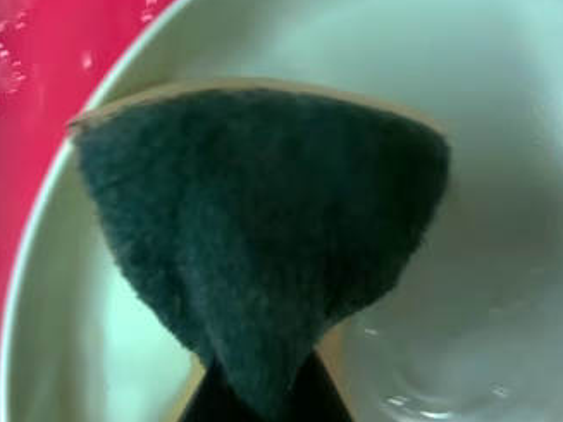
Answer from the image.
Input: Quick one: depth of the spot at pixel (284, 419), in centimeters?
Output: 8 centimeters
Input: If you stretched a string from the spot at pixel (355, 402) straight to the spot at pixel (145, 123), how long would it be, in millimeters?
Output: 84 millimeters
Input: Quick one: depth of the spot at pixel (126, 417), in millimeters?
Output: 117 millimeters
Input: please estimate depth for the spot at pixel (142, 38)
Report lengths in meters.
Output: 0.10 meters
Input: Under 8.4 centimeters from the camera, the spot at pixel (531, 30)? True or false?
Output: false
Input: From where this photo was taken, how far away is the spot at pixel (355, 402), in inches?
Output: 5 inches
